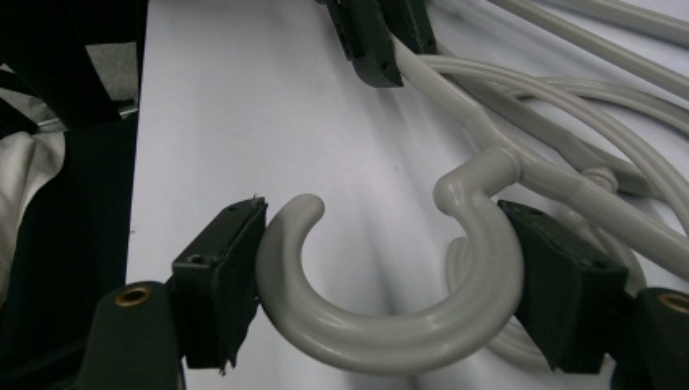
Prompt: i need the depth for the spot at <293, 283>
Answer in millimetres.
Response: The depth is 76 mm.

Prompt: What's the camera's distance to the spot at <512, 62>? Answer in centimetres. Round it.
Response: About 19 cm.

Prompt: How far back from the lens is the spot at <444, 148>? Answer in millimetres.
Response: Roughly 171 mm.

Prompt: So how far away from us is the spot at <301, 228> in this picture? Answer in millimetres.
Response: Around 86 mm.

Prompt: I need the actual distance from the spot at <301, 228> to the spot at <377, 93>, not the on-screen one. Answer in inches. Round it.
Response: Somewhere around 5 in.

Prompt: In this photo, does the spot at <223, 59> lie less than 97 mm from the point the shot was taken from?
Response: no

